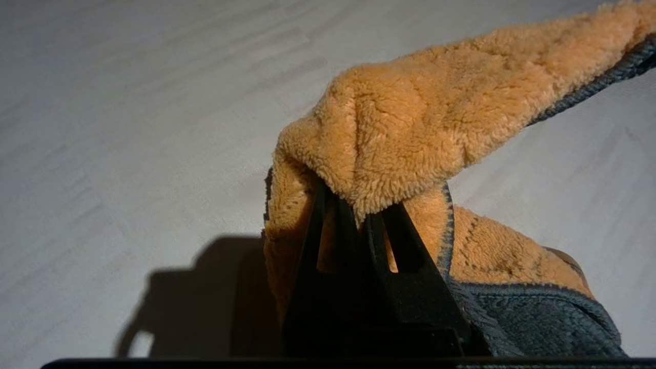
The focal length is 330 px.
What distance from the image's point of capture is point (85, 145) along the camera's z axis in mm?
154

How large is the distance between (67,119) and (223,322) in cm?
12.2

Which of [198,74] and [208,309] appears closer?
[208,309]

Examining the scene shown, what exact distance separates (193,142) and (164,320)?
0.081 meters

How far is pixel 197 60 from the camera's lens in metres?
0.174

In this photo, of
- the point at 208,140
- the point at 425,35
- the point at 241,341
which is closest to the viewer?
the point at 241,341

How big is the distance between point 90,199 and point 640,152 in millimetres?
298

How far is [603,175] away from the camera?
18.6 cm

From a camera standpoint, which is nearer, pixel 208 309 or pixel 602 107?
pixel 208 309

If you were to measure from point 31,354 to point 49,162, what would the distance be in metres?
0.080

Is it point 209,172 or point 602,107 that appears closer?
point 209,172

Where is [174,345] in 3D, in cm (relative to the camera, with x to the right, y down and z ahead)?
(-6.3, 6.5, 13.5)

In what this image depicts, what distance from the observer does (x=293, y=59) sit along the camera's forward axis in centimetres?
18.2

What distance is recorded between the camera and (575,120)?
0.641ft

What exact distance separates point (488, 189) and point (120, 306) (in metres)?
0.181

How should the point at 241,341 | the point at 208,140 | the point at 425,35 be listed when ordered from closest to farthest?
the point at 241,341 < the point at 208,140 < the point at 425,35

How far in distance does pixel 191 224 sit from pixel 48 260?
0.059 metres

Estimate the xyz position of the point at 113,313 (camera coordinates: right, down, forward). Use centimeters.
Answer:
(-8.9, 5.3, 13.5)

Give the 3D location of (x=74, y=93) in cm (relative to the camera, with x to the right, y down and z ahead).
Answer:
(-12.5, -4.5, 16.1)

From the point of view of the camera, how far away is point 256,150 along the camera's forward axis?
0.163 m

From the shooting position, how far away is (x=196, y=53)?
17.5 cm

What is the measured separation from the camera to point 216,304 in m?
0.141

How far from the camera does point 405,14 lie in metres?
0.202
